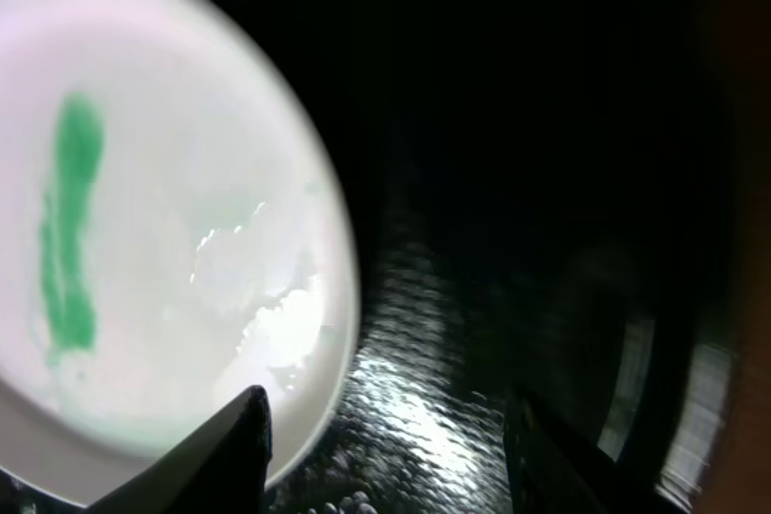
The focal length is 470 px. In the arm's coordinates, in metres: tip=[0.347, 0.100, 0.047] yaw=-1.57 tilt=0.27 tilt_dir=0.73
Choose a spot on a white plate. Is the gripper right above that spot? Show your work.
White plate: pixel (207, 243)
Spot straight below the gripper: (411, 324)
Offset right in the image: about -0.068 m
Offset up in the image: about 0.024 m
Image right, in the arm's axes = (cos(yaw), sin(yaw)) = (cos(-1.57), sin(-1.57)) = (0.001, -1.000)
Image up, in the arm's axes = (-sin(yaw), cos(yaw)) = (1.000, 0.001)
Move = offset right * image right + offset up * image up = -0.068 * (0.001, -1.000) + 0.024 * (1.000, 0.001) = (0.024, 0.068) m
Target = tip + move = (0.347, 0.100) + (0.024, 0.068) = (0.371, 0.168) m
Length of the move = sqrt(0.024^2 + 0.068^2) = 0.072 m
Lined up (within 0.02 m)? 0.072 >= 0.02, so no
